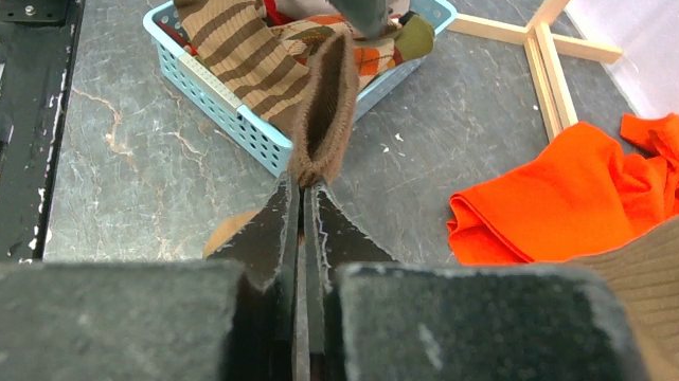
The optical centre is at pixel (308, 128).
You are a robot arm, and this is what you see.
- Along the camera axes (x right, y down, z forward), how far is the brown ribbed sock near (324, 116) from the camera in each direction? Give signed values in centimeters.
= 0.5, -0.3, 13.7
